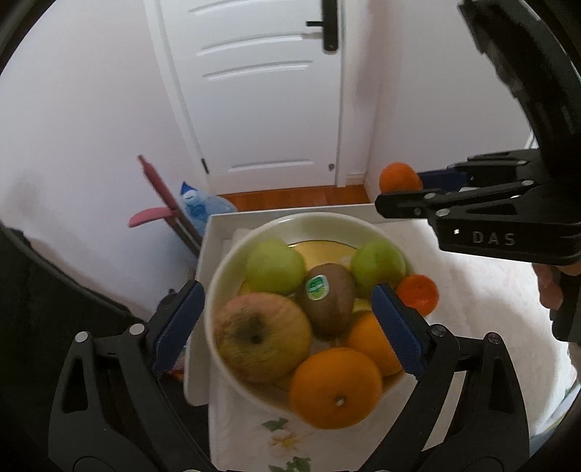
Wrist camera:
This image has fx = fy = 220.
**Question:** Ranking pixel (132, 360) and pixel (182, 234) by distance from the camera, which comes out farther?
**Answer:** pixel (182, 234)

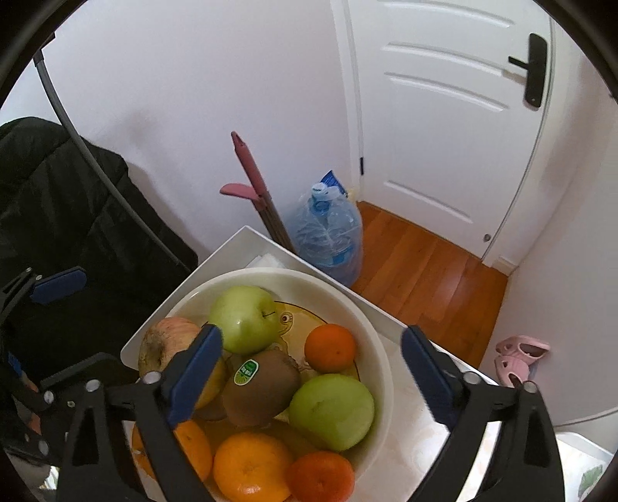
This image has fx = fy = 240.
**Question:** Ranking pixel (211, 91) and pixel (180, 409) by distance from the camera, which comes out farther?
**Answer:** pixel (211, 91)

